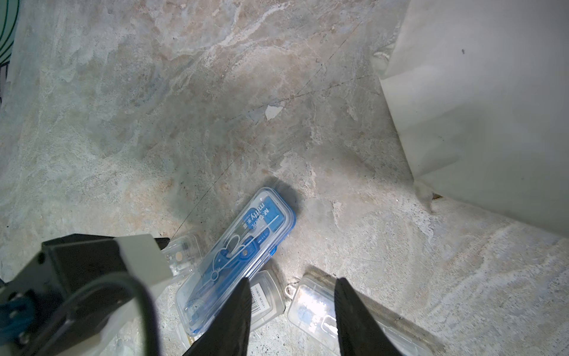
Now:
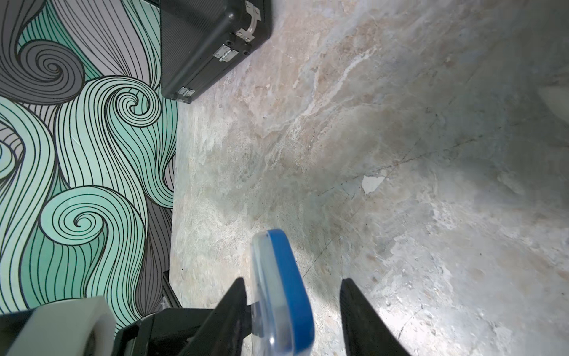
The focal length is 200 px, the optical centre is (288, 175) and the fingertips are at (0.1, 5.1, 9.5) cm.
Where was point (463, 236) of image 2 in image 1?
[325, 148]
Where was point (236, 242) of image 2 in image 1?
[116, 176]
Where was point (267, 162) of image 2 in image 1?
[172, 86]
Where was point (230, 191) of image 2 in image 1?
[115, 117]
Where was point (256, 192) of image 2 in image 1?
[154, 118]
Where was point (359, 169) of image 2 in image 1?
[265, 99]
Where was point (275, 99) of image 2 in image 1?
[190, 22]
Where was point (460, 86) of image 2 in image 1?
[337, 48]
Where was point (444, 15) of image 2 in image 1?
out of view
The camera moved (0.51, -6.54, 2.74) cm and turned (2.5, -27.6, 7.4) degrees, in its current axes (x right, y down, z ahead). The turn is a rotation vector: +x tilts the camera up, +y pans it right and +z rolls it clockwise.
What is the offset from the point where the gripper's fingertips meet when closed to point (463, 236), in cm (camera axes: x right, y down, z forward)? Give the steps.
Same point in image 1: (325, 148)
Lens distortion: small
With the camera's turn undone = (325, 148) rotated by (-2.5, 27.6, -7.4) degrees = (439, 139)
Disparity in y = 139 - 236 = -97 px
Pixels from centre = 139 - 175 = -36 px
Depth = (focal length * move down - pixels from centre * move ahead) / disparity = (200 * (-6.54) - (-36) * 2.74) / (-97) = (-1308 - (-98.64)) / (-97) = -1209.36 / (-97) = 12.5 cm
Right of the camera ~ 10.9 cm
Down from the camera ~ 3.5 cm
Offset = (right, down, depth) - fingertips = (10.9, 3.5, 12.5) - (0.1, 5.1, 9.5) = (10.8, -1.6, 3.0) cm
Would closing now pinch that exact spot? no
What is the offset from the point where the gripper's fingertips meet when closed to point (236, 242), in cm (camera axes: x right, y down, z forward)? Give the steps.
Same point in image 1: (116, 176)
Lens distortion: small, but non-square pixels can throw off triangulation
Estimated depth ~ 32.6 cm
Right of the camera ~ -8.5 cm
Down from the camera ~ 10.1 cm
Offset = (right, down, depth) - fingertips = (-8.5, 10.1, 32.6) - (0.1, 5.1, 9.5) = (-8.6, 5.0, 23.1) cm
Would closing now pinch that exact spot? no
